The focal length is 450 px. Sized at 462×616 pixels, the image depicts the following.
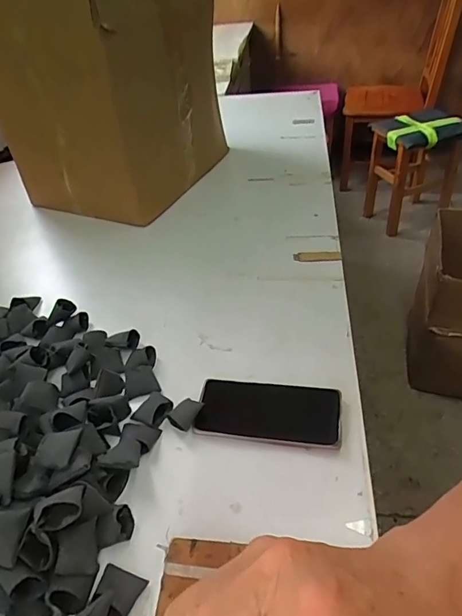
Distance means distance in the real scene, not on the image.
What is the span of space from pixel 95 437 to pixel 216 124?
0.769 metres

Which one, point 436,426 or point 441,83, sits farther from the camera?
point 441,83

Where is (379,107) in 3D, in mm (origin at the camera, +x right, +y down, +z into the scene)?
(655, -882, 1982)

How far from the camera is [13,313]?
66.7 cm

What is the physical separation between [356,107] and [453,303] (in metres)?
1.315

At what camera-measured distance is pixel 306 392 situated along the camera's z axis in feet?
1.731

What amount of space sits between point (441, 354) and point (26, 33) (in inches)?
58.39

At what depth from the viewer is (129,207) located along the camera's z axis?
2.983 ft

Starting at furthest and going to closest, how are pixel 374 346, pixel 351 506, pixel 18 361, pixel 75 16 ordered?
1. pixel 374 346
2. pixel 75 16
3. pixel 18 361
4. pixel 351 506

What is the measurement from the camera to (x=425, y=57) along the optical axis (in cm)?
194.8

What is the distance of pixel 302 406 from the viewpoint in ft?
1.687

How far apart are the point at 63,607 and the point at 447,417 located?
1243mm

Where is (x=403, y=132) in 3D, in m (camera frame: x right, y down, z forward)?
(0.663, -0.676, 1.733)

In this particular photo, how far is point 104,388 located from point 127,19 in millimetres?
565

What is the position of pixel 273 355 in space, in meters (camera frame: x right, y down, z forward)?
(0.055, 0.063, 0.592)

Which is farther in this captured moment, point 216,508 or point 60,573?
point 216,508

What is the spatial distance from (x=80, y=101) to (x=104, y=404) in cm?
50.5

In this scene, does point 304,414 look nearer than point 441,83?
Yes

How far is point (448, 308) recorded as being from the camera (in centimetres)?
120.5

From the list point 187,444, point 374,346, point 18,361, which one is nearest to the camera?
point 187,444

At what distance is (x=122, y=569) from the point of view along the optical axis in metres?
0.404

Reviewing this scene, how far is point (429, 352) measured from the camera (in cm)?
157.5

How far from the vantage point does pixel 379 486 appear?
123.6 centimetres
